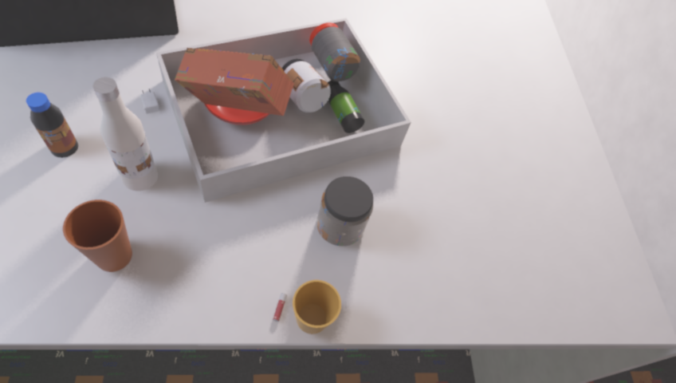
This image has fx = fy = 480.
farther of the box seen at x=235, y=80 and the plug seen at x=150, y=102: the plug
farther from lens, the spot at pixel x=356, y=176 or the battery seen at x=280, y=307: the spot at pixel x=356, y=176
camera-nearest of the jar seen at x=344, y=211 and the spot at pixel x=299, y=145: the jar seen at x=344, y=211
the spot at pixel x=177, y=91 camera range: 95 cm
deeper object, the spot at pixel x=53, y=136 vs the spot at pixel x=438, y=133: the spot at pixel x=438, y=133
